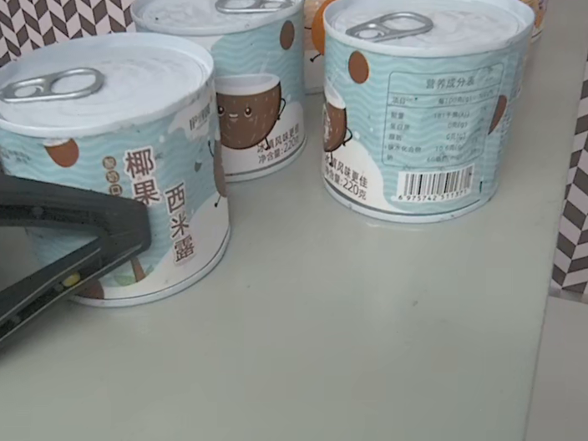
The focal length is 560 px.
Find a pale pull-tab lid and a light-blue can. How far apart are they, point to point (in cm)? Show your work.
Pale pull-tab lid: pixel (399, 23), depth: about 20.3 cm
Light-blue can: pixel (98, 107), depth: about 16.9 cm
Offset in the image plane: about 10.6 cm
Depth offset = 20.3 - 16.9 = 3.4 cm
Total distance = sqrt(offset in the image plane^2 + depth offset^2) = sqrt(10.6^2 + 3.4^2) = 11.1 cm
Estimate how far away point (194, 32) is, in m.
0.213
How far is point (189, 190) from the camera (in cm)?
18.8
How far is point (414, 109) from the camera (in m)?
0.192
